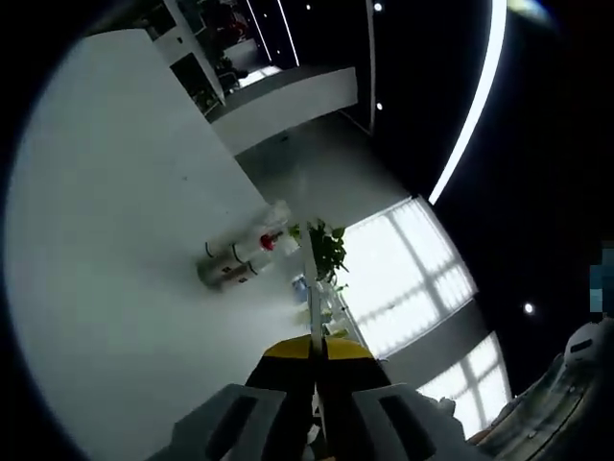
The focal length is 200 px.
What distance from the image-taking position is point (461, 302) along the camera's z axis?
215.9 cm

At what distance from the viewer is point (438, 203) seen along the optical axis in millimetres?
2555

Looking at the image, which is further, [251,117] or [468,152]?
[251,117]

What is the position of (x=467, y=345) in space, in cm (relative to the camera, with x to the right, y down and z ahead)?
(208.7, 140.6, 193.8)

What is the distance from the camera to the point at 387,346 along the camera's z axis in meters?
2.166

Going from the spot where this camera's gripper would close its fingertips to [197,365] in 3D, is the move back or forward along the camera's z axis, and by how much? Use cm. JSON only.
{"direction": "forward", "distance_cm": 6.1}

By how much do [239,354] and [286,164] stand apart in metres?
3.198

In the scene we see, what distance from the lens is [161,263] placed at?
0.215 metres

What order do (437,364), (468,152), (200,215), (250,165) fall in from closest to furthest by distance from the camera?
1. (200,215)
2. (468,152)
3. (437,364)
4. (250,165)

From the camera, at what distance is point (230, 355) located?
0.861 feet

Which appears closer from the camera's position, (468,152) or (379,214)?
(468,152)

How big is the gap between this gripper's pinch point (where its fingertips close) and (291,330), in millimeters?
537

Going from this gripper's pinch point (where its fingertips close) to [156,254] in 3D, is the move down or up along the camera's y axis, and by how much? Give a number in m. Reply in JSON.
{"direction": "up", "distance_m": 0.034}

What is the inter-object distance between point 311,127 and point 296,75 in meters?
1.317

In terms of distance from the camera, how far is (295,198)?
9.492ft

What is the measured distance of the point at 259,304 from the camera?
0.479m

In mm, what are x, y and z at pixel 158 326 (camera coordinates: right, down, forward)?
(-177, 93, 162)

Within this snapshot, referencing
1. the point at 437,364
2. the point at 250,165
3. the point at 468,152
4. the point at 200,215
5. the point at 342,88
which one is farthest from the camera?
the point at 250,165

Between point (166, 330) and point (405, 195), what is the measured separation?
3.065 metres

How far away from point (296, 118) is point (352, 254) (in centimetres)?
205.6

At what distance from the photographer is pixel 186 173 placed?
38.1cm

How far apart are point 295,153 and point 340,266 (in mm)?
2588

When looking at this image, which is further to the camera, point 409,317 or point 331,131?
point 331,131

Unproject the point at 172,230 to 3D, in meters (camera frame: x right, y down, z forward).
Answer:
(-0.231, -0.019, 0.266)

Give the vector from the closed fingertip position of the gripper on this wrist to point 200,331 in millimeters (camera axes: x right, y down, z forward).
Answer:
(-158, 73, 106)

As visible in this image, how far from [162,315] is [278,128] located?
114.36 inches

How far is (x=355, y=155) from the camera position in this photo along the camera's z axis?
303.5 centimetres
